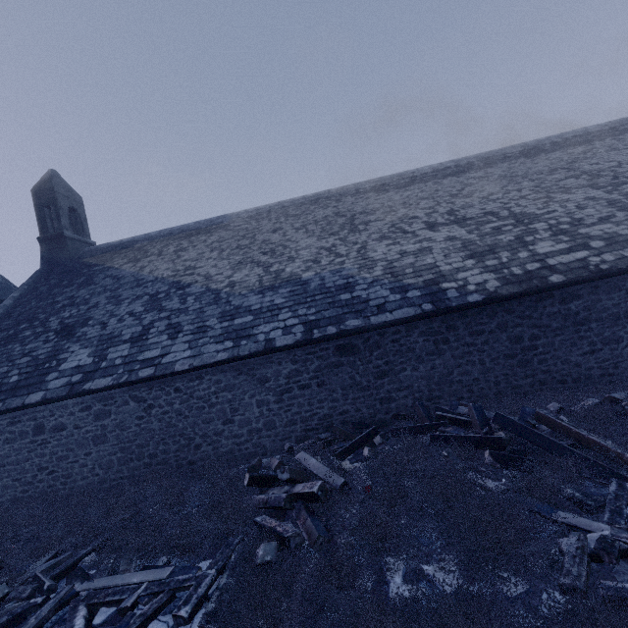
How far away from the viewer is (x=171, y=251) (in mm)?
12969

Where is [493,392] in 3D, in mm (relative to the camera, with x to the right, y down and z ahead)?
(4447, 1961, 7797)

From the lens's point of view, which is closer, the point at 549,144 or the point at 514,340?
the point at 514,340

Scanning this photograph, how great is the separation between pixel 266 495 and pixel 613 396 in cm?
679

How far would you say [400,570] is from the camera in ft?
12.4

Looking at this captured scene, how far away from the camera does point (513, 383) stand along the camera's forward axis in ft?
25.5

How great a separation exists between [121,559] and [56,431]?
504 cm

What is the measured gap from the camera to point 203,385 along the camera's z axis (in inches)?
320

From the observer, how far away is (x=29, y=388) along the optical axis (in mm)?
8539

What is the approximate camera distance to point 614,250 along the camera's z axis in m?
8.02

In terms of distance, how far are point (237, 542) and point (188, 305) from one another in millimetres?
7014

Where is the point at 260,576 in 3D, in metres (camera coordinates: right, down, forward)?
(-0.66, 3.25, 3.89)

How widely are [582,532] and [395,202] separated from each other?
11.4m

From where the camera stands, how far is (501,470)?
510 cm

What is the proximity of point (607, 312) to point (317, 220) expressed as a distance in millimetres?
9440

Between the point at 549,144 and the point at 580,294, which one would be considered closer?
the point at 580,294

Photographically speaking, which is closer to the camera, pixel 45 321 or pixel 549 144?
pixel 45 321

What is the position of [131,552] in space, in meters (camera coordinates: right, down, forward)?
(-2.96, 3.89, 5.11)

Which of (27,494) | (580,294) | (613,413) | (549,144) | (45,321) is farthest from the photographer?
(549,144)

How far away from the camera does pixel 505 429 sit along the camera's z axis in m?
5.79

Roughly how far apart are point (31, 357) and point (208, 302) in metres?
5.53

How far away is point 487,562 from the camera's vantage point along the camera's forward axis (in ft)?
10.9

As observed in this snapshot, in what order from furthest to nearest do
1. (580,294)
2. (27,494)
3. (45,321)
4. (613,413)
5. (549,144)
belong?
(549,144) → (45,321) → (27,494) → (580,294) → (613,413)
